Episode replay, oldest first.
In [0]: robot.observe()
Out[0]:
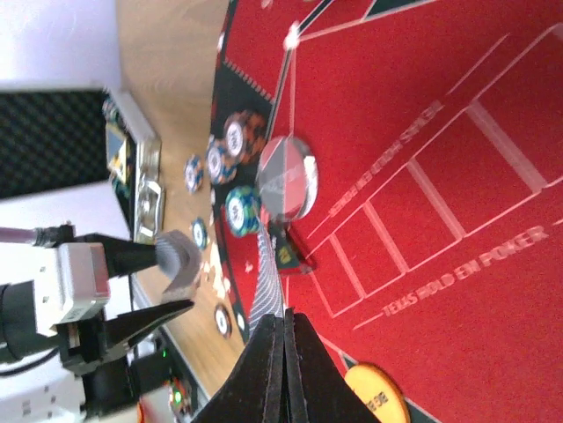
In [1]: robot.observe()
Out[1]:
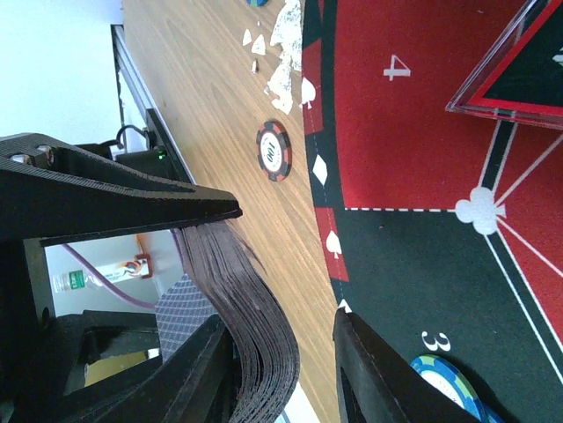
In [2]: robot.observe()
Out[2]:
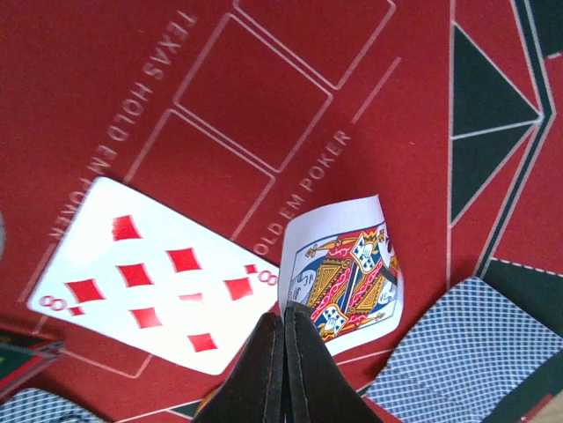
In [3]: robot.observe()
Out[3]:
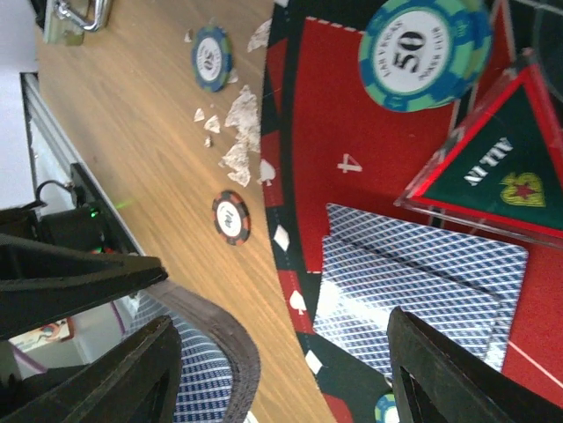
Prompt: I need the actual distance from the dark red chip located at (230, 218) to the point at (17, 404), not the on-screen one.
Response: 149 mm

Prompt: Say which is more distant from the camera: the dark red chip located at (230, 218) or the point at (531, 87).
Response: the dark red chip located at (230, 218)

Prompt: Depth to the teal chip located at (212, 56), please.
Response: 217 mm

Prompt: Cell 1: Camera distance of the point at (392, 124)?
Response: 141 mm

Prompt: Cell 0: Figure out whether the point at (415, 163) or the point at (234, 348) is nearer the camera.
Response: the point at (415, 163)

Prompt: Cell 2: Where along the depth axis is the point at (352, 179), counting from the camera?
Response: 139 mm

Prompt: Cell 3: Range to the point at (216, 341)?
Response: 116 mm

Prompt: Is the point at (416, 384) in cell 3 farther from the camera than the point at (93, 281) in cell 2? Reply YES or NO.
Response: NO

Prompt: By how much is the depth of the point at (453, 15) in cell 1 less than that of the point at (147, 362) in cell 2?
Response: 41 mm

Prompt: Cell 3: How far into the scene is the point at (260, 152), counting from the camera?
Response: 208 mm

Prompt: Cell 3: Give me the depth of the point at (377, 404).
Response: 188 mm

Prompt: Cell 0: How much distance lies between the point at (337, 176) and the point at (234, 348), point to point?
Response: 258 mm

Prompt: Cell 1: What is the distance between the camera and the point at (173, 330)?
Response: 115 mm

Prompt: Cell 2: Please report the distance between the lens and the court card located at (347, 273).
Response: 127 mm

